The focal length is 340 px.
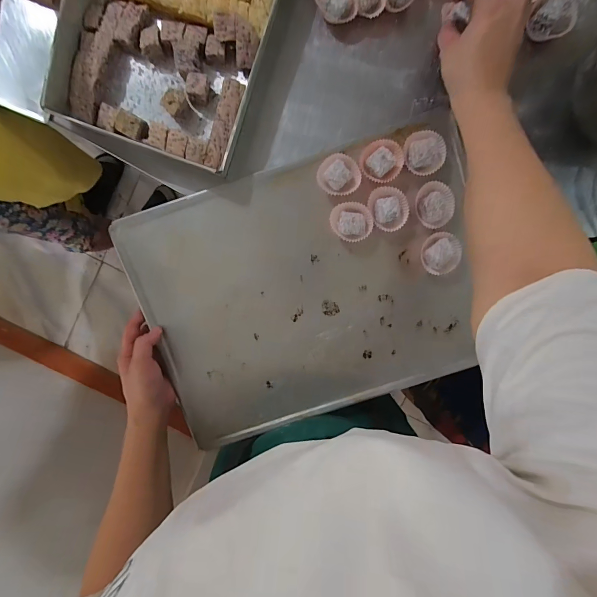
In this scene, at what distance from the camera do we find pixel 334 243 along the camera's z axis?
0.444m

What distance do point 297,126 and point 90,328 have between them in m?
1.146

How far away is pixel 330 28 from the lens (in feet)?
1.355

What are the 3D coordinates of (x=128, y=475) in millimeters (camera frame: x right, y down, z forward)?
(-190, 199, 383)

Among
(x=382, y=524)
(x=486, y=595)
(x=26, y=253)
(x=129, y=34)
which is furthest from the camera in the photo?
(x=26, y=253)

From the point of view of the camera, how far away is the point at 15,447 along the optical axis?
31.26 inches

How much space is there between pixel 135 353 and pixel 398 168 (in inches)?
15.33

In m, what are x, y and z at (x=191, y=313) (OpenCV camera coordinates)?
(-0.143, 0.020, 0.455)

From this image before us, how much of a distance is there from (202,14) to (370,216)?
0.976ft

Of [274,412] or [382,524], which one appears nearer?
[382,524]

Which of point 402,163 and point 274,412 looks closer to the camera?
point 402,163

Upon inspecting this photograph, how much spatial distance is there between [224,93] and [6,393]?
925mm

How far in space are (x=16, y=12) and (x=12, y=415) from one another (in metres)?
0.845

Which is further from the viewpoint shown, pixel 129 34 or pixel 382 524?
pixel 129 34

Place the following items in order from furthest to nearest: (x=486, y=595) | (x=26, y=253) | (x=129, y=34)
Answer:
(x=26, y=253) → (x=129, y=34) → (x=486, y=595)

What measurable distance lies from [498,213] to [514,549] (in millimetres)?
247

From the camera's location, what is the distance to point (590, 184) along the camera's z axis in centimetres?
43.4

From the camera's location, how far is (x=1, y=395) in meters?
0.848

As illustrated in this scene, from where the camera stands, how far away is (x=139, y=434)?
15.77 inches

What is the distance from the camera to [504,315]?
0.843 feet

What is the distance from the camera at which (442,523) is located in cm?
16.9

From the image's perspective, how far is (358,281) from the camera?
1.486ft

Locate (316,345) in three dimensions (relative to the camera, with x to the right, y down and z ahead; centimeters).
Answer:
(2.5, 6.3, 46.2)
